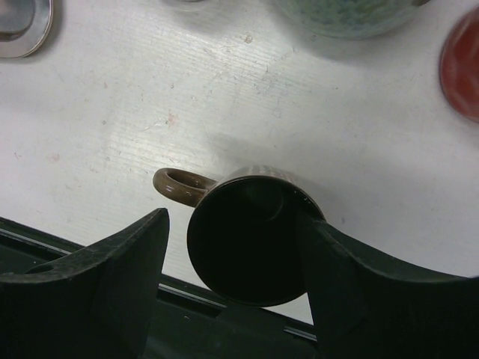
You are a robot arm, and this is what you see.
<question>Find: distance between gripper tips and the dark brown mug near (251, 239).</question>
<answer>The gap is 49 millimeters.</answer>
